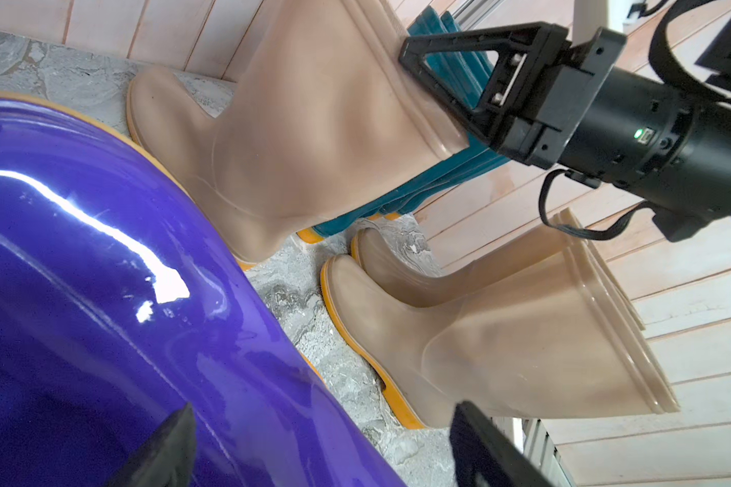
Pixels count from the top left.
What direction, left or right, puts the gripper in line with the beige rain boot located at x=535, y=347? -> right
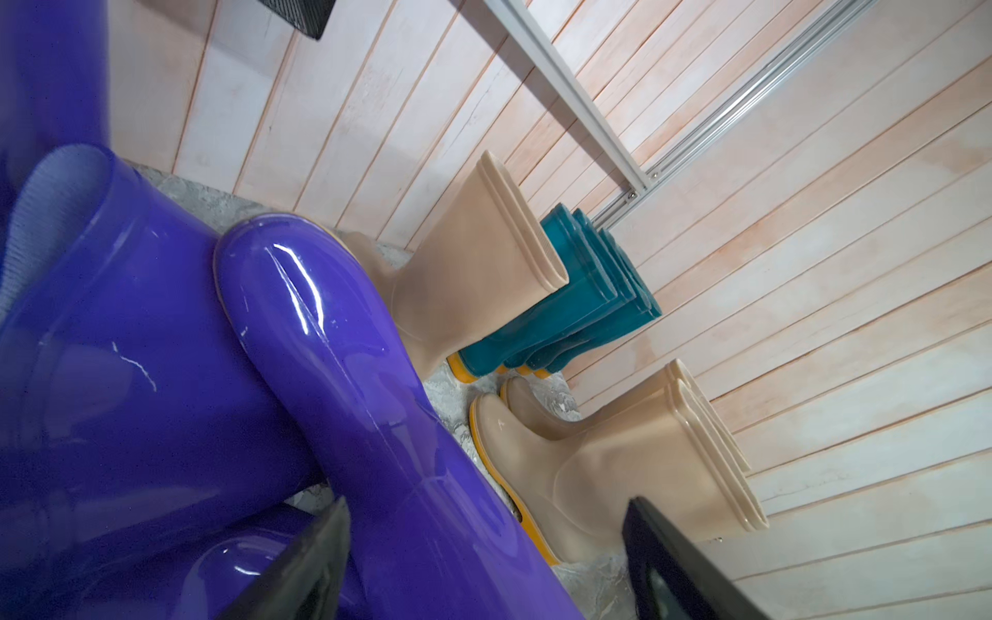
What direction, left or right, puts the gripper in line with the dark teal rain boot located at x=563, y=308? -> right
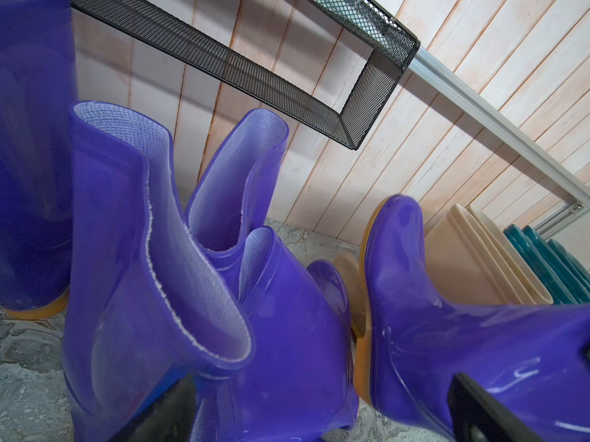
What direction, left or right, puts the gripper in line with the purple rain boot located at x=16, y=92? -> left
